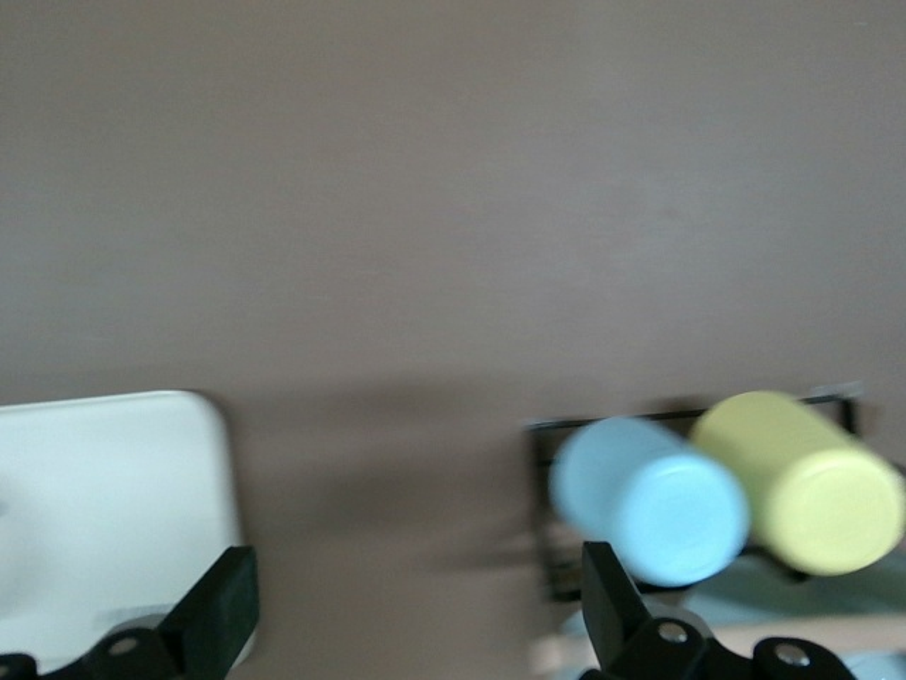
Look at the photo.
From the tips of the fingers, how far forward along the approach axis is the yellow cup located at 826,499?
Answer: 2.9 inches
Tell me which way, left or right, the TCP should go for the yellow cup located at 826,499.
Answer: right
Quick one: lateral offset from the jaws to the light blue cup located at 630,485?
Answer: 3.4 inches right
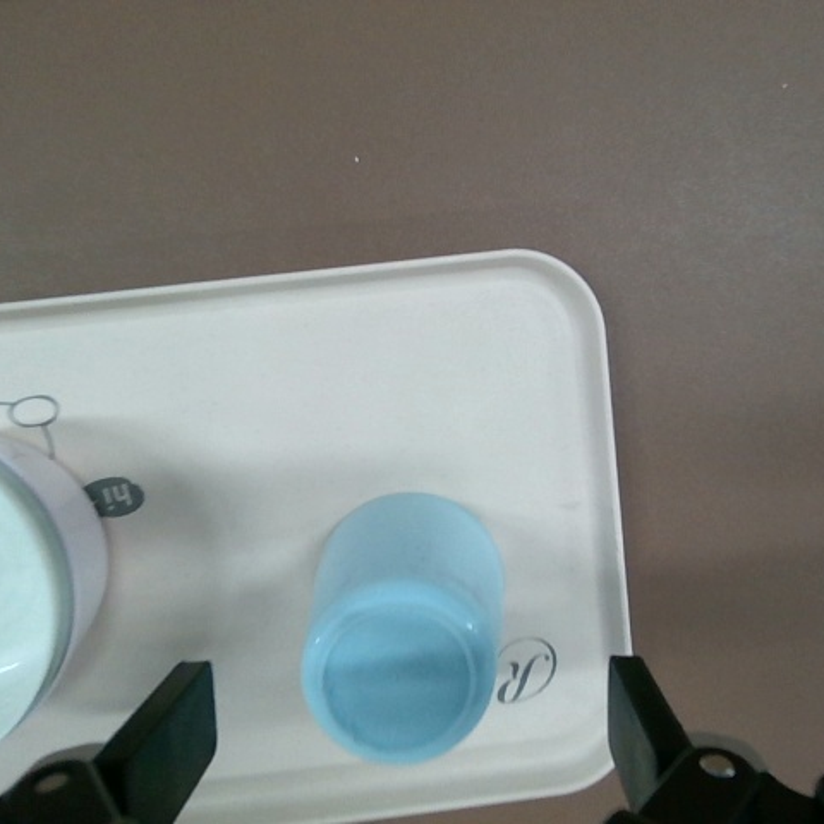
From the tips of the fingers, how far forward along the approach axis is the light blue cup?
Answer: 0.7 inches
Tell me which way, left or right, the TCP should go for the tray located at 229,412.
Answer: left
Quick one: lateral offset from the jaws to the light blue cup?
Answer: 0.2 inches left
